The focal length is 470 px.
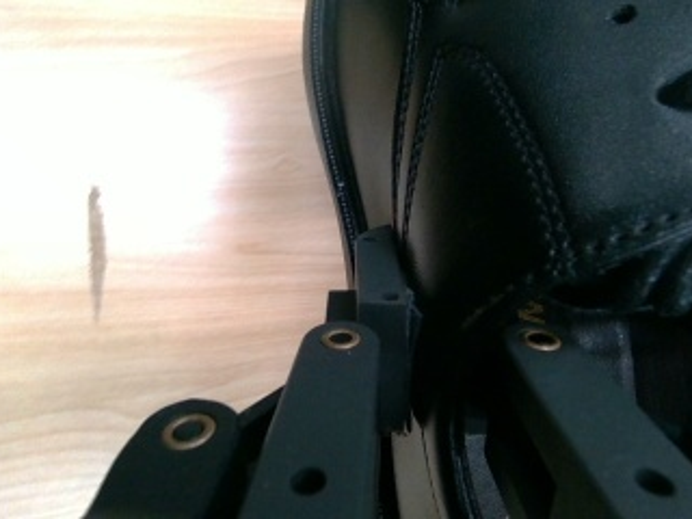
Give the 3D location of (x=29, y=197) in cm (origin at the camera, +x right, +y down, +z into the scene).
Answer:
(-19.7, -3.8, 29.7)

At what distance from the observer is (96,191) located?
1.006 feet

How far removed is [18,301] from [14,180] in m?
0.075

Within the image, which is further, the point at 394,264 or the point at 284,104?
the point at 284,104

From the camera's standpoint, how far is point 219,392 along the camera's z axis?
328 mm

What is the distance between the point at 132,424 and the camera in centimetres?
31.4

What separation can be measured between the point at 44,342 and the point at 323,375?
0.299 meters

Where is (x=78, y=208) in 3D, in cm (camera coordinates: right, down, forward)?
(-17.0, -3.2, 30.4)

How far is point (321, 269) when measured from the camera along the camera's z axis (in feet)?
1.148

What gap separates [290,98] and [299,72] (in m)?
0.020

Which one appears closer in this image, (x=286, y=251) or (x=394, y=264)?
(x=394, y=264)

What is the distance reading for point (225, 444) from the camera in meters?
0.058

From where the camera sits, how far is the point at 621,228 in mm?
64

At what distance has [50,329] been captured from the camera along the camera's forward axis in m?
0.300

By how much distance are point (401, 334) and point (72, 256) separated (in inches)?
11.24

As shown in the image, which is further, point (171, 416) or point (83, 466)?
point (83, 466)

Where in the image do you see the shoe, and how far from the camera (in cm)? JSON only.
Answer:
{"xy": [597, 141], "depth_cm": 6.7}

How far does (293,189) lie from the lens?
13.47 inches
